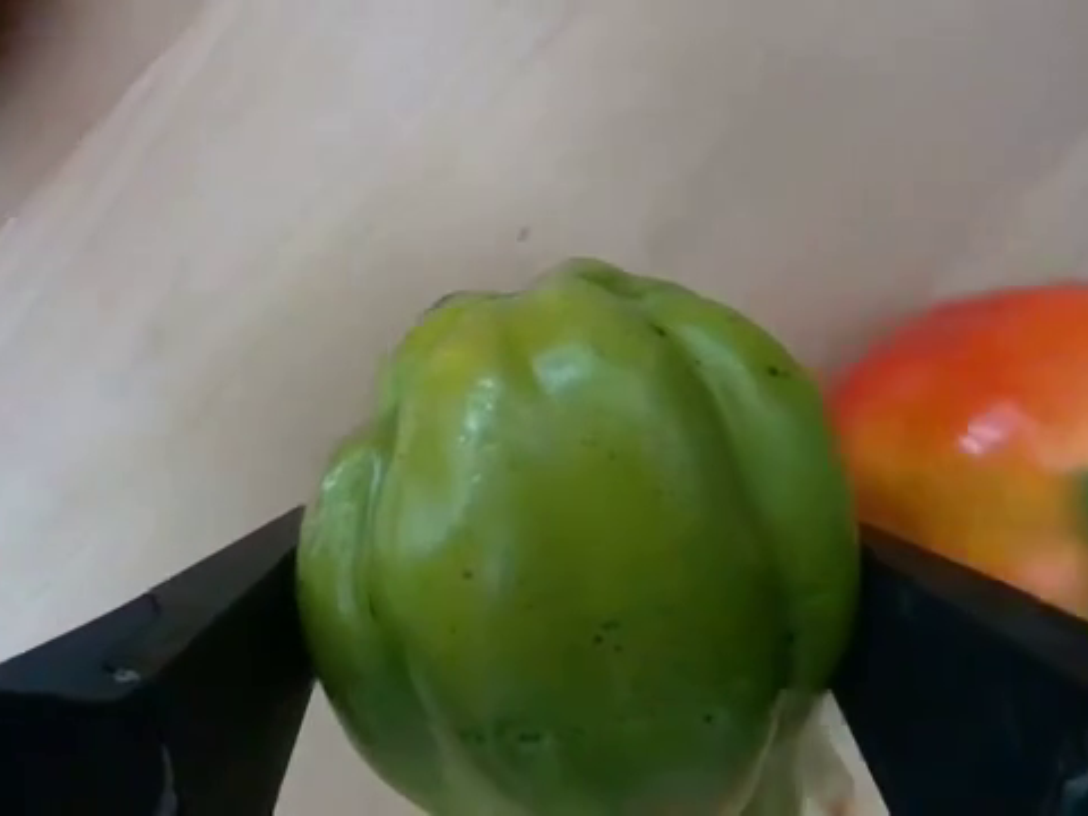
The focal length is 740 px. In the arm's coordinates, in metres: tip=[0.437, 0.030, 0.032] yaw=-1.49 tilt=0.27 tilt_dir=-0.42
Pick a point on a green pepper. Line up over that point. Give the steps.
Green pepper: at (579, 545)
Going straight down, the gripper lands at: (570, 543)
Offset right in the image ≈ -0.006 m
Offset up in the image ≈ 0.011 m
Image right, in the arm's axes = (cos(yaw), sin(yaw)) = (cos(-1.49), sin(-1.49)) = (0.081, -0.997)
Image up, in the arm's axes = (-sin(yaw), cos(yaw)) = (0.997, 0.081)
Move = offset right × image right + offset up × image up = -0.006 × (0.081, -0.997) + 0.011 × (0.997, 0.081) = (0.010, 0.007) m
Target = tip + move = (0.437, 0.030) + (0.010, 0.007) = (0.447, 0.037) m
Length of the move = √(0.010² + 0.007²) = 0.012 m
Lined up to begin with (within 0.02 m)? 0.012 < 0.02, so yes
